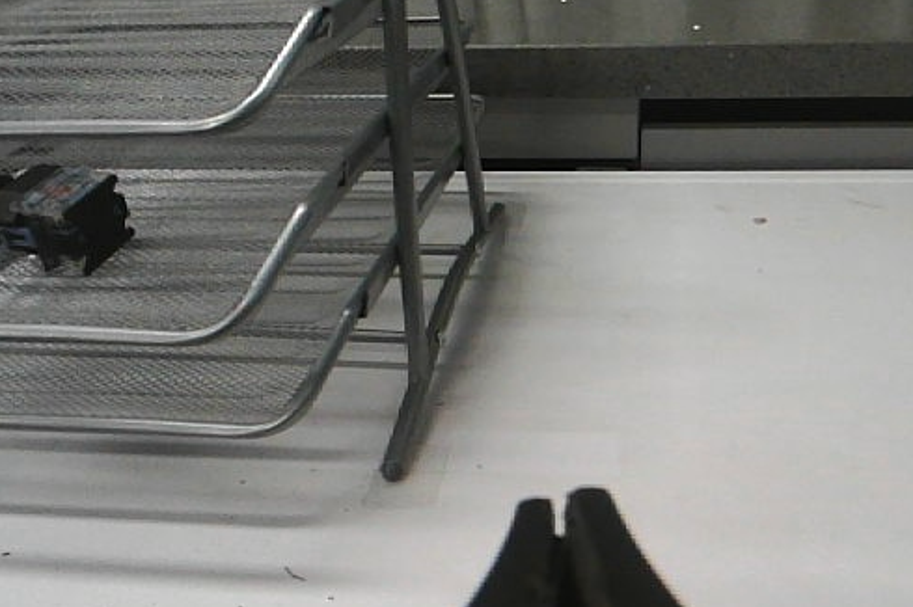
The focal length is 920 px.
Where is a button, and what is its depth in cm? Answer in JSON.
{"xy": [49, 215], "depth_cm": 34.3}
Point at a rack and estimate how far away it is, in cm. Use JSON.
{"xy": [403, 205], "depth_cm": 41.1}
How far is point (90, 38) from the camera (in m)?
0.457
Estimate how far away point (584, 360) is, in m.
0.466
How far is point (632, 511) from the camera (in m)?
0.369
